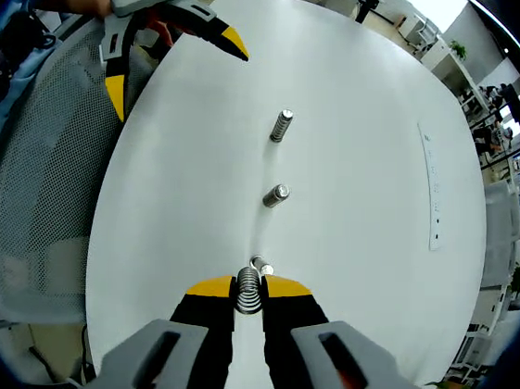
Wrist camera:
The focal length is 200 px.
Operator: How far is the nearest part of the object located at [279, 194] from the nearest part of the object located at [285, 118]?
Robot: about 2.9 inches
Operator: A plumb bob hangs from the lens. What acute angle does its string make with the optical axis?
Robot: about 16°
